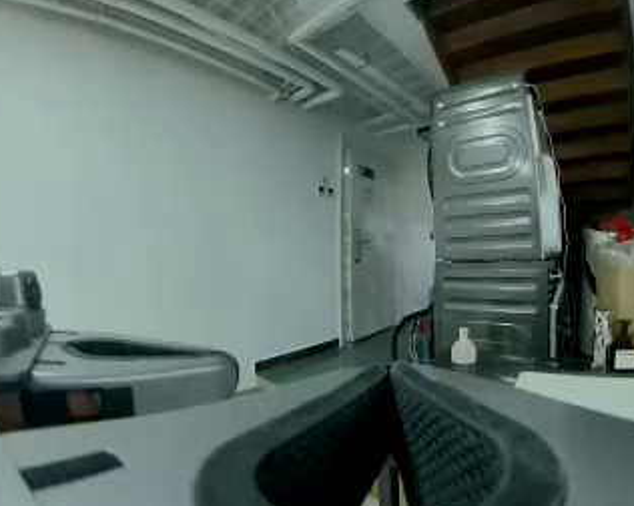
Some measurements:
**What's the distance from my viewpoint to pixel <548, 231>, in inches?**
37.7 inches.

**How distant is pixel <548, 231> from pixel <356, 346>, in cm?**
Approximately 230.1 centimeters.

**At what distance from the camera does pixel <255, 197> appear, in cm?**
236.9 centimeters.

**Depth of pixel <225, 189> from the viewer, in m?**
2.203 meters, roughly.

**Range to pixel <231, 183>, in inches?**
That's 88.0 inches.

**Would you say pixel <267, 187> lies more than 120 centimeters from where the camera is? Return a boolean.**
True

